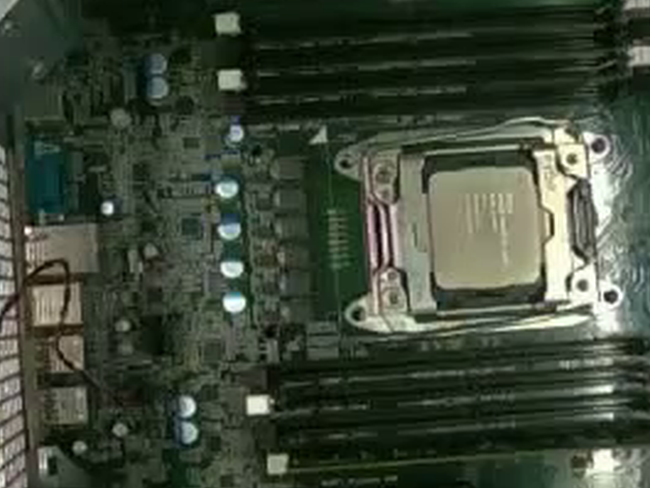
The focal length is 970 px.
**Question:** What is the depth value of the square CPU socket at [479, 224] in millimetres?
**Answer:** roughly 359 mm

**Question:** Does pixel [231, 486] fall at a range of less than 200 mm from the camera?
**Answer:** nope

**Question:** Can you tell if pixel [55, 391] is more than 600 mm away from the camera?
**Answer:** nope

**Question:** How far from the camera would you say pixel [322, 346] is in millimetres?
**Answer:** roughly 357 mm

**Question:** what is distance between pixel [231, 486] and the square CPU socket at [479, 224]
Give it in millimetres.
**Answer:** roughly 131 mm

